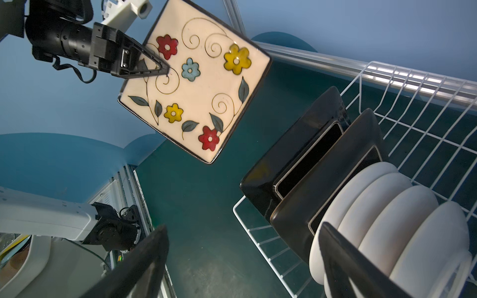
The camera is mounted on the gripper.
Of the two sideways gaps around the round white plate at pixel 383,168, is the gap to the left border the smaller one?
Answer:
No.
From the point of view of a person staring straight into this camera, is the round white plate at pixel 383,168 toward their left or right?
Answer:
Left.
